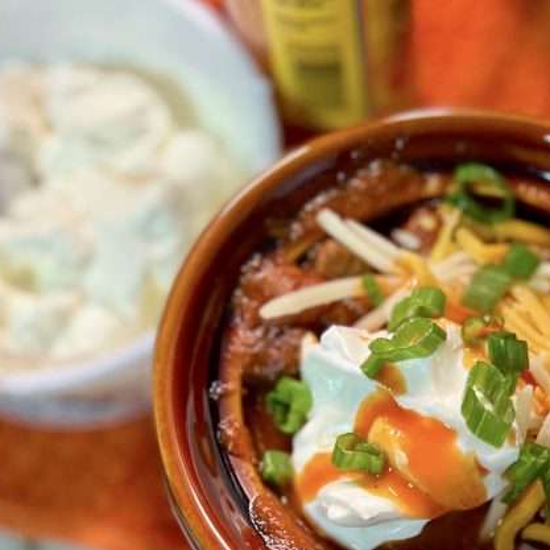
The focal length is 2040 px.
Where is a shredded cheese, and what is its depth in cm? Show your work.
Position in the image: (311, 298)
Edge pixels: (259, 313), (362, 284)
Apparent size = √((362 − 259)² + (313 − 284)²) = 107 px
Physical size ≈ 2.3 cm
Distance = focal length × physical size ÷ apparent size = 2040 × 2.3 ÷ 107 = 43.9 cm
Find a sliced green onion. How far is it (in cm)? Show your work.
Position in the image: (488, 404)
Edge pixels: (482, 359), (492, 447)
Apparent size = √((492 − 482)² + (447 − 359)²) = 89 px
Physical size ≈ 1.8 cm
Distance = focal length × physical size ÷ apparent size = 2040 × 1.8 ÷ 89 = 41.3 cm
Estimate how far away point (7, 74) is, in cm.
53.9
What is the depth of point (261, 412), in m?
0.444
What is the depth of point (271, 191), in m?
0.447
